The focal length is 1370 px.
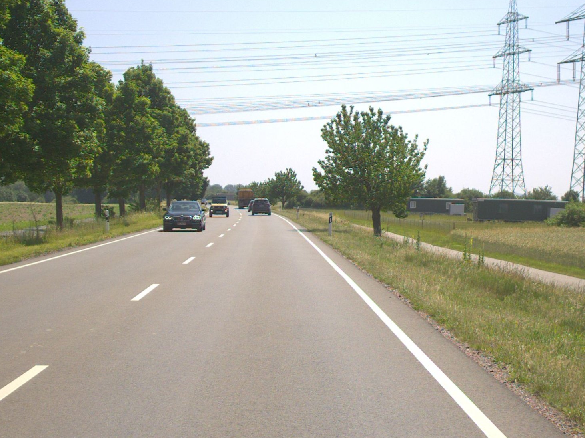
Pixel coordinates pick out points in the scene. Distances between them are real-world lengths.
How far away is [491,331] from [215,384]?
5.35 m

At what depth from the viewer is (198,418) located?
9.56 m

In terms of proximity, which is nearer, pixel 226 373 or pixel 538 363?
pixel 226 373

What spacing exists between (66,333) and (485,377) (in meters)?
5.58

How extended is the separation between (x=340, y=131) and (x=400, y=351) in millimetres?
57228

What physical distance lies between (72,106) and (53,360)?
110 ft

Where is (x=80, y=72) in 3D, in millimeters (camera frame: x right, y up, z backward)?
(-7387, 5073, -47681)

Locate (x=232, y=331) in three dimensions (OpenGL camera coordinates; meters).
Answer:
(-0.69, -1.29, -15.85)

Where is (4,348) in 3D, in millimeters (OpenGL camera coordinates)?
(-2934, -1320, -14011)

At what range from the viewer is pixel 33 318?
17.4 meters

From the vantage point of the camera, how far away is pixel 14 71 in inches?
1390

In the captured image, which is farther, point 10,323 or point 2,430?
point 10,323

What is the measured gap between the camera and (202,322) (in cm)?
1704

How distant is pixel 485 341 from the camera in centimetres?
1488

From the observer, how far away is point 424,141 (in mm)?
70748

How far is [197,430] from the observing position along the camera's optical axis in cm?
909

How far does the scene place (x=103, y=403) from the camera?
10.2 meters

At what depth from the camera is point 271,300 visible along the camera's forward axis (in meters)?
20.8

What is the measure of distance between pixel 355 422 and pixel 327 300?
11398 mm

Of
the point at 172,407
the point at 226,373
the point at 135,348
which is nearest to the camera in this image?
the point at 172,407

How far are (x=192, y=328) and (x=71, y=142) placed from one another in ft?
99.3

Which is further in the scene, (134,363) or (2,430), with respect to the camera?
(134,363)

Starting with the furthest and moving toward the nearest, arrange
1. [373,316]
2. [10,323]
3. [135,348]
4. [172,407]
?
[373,316] > [10,323] > [135,348] > [172,407]
